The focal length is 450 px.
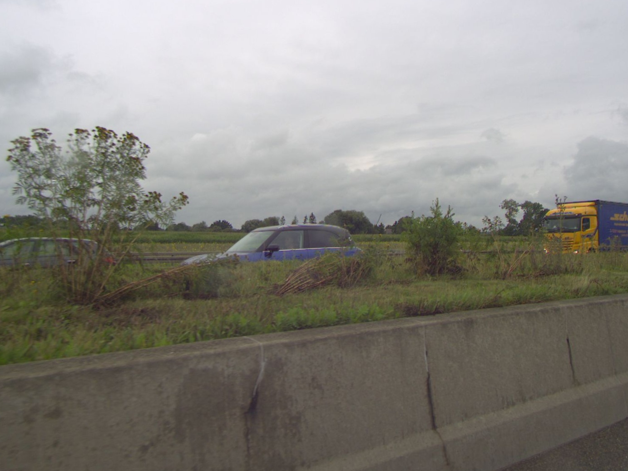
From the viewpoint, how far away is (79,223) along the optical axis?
3460mm

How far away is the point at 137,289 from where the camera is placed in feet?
11.6

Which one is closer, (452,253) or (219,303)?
(219,303)

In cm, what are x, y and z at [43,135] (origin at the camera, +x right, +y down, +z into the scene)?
(-217, -77, 343)

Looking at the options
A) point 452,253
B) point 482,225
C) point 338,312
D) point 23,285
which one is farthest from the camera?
point 482,225

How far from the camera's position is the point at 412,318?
9.60 feet

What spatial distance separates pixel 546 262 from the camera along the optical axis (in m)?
7.37

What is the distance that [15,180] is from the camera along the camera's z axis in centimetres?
320

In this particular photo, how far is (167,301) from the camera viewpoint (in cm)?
330

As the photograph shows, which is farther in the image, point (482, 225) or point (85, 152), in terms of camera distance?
point (482, 225)

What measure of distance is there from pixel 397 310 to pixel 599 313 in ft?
6.98

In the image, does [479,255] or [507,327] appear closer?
[507,327]

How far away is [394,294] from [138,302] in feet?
6.98

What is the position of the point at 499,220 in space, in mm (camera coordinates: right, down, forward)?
(2743, -209, 6855)

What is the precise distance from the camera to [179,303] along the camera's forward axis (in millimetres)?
3228

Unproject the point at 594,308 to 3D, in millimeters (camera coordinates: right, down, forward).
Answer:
(2352, 590, 3960)

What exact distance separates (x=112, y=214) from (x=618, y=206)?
119ft

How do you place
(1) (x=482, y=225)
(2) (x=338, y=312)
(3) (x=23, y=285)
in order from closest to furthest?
(2) (x=338, y=312) < (3) (x=23, y=285) < (1) (x=482, y=225)

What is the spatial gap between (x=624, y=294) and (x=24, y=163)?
5348 millimetres

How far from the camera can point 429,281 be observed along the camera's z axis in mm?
5038

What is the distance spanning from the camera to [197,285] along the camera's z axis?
384 cm

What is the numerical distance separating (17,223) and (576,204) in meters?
33.3

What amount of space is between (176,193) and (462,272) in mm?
3674
